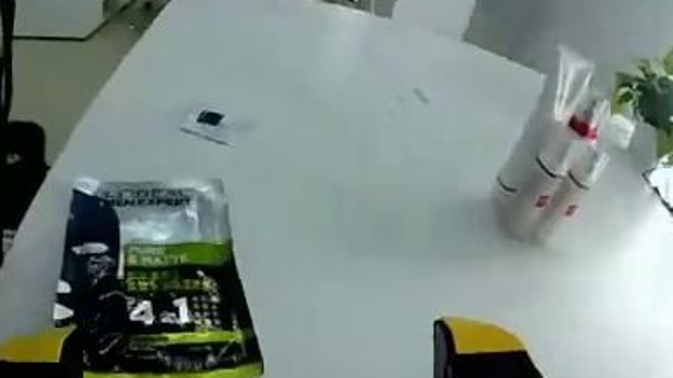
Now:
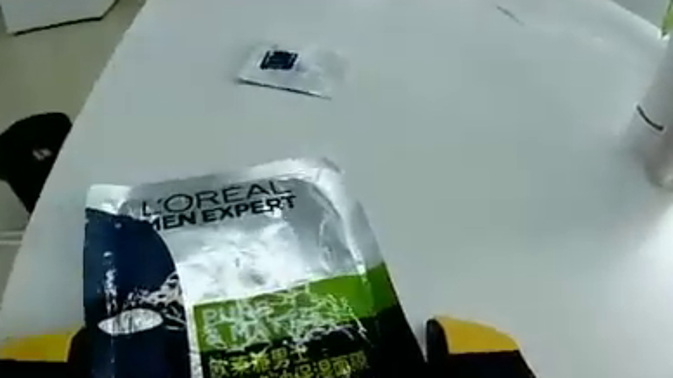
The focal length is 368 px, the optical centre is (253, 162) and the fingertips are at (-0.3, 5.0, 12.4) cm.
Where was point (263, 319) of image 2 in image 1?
[160, 256]
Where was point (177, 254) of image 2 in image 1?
[121, 218]
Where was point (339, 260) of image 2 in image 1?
[206, 234]
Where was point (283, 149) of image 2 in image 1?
[194, 174]
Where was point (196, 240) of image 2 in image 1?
[133, 213]
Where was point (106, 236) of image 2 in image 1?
[83, 205]
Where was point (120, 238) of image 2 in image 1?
[91, 207]
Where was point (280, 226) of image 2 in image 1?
[179, 213]
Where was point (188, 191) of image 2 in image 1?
[133, 188]
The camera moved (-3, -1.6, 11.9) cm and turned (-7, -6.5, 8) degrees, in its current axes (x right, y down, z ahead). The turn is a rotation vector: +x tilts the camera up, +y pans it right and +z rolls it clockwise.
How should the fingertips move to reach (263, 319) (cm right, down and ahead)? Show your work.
Same point in image 1: (160, 256)
Lens distortion: small
Without the rotation = (160, 256) rotated by (7, 6.5, -8) degrees = (215, 217)
Parallax in y = 217 - 319 = -102 px
Pixels from centre = 217 - 162 = 55 px
Depth = (focal length * move down - pixels from centre * move ahead) / parallax = (368 * (-1.6) - 55 * 11.9) / (-102) = (-588.8 - 654.5) / (-102) = -1243.3 / (-102) = 12.2 cm
Right of the camera ~ 0.4 cm
Down from the camera ~ 5.6 cm
From the fingertips = (right, down, depth) - fingertips = (0.4, 5.6, 12.2) - (-0.3, 5.0, 12.4) = (0.7, 0.6, -0.2) cm
Would the fingertips close on that exact spot? yes
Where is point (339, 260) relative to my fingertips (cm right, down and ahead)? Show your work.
Same point in image 1: (206, 234)
Lens distortion: small
Without the rotation = (206, 234) rotated by (7, 6.5, -8) degrees = (255, 191)
Parallax in x = 255 - 339 = -84 px
Pixels from centre = 255 - 253 = 2 px
Depth = (focal length * move right - pixels from centre * move ahead) / parallax = (368 * (-3) - 2 * 11.9) / (-84) = (-1104 - 23.8) / (-84) = -1127.8 / (-84) = 13.4 cm
Right of the camera ~ 3.3 cm
Down from the camera ~ 3.7 cm
From the fingertips = (right, down, depth) - fingertips = (3.3, 3.7, 13.4) - (-0.3, 5.0, 12.4) = (3.6, -1.3, 1.0) cm
Would the fingertips close on that exact spot? maybe
